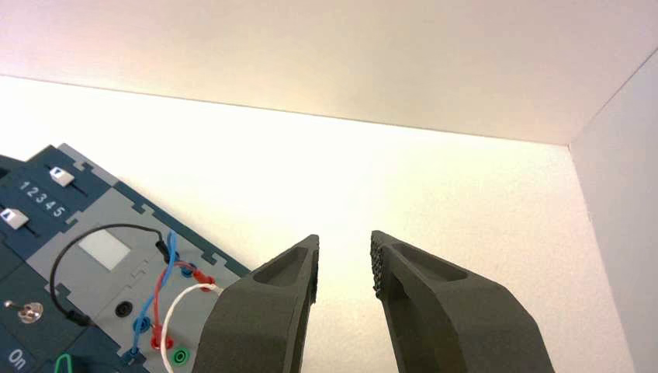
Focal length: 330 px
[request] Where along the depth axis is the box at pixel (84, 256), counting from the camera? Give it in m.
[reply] 0.315 m
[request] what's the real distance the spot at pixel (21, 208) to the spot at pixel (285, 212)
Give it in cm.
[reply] 28.1 cm
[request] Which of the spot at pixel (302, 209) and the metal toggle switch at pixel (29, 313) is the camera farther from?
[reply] the spot at pixel (302, 209)
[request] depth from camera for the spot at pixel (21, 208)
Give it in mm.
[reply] 341 mm
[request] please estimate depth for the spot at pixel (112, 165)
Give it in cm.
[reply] 47.5 cm
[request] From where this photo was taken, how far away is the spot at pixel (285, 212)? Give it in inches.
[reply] 17.2 in
